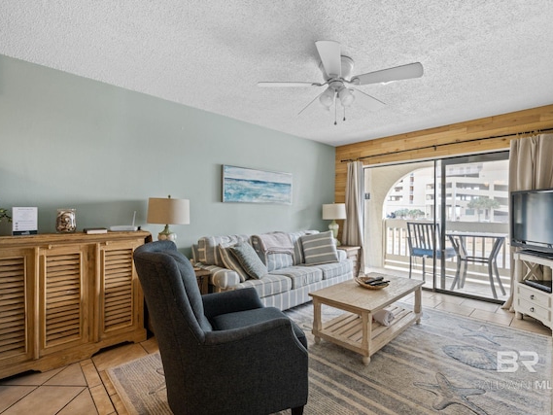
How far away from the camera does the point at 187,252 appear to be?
3457 millimetres

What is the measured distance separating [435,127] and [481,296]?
8.20 feet

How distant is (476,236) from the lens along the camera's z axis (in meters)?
3.91

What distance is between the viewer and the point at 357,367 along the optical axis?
7.04ft

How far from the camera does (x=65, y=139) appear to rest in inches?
104

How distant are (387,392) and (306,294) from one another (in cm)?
165

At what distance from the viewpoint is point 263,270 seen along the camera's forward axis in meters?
3.23

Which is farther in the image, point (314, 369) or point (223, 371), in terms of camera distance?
point (314, 369)

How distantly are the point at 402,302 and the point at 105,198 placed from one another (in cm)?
377

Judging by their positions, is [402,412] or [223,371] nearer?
[223,371]

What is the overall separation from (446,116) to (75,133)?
4320 mm

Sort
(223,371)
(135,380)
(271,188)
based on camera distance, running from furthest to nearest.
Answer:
(271,188)
(135,380)
(223,371)

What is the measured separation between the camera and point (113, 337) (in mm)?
2470

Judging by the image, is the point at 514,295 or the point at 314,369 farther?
the point at 514,295

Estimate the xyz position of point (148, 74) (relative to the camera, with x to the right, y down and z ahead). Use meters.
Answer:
(-1.20, -1.25, 2.64)

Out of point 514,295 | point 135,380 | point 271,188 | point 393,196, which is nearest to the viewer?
point 135,380

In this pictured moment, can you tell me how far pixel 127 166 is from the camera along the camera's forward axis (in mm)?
3019

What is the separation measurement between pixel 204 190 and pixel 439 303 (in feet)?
11.4

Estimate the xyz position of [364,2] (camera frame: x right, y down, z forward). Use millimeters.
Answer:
(535, -1236, 1661)

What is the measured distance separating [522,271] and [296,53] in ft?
11.5

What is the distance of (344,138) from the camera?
486 centimetres

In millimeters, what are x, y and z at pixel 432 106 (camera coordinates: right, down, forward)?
(1886, -1216, 3296)

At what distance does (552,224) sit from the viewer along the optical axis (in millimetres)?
2848
